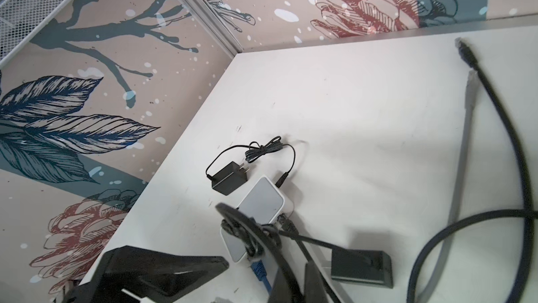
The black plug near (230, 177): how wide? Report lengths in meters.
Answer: Something like 0.040 m.
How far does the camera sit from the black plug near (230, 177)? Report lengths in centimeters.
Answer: Somewhere near 37.1 cm.
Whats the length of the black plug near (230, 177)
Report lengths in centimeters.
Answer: Roughly 6.1 cm.
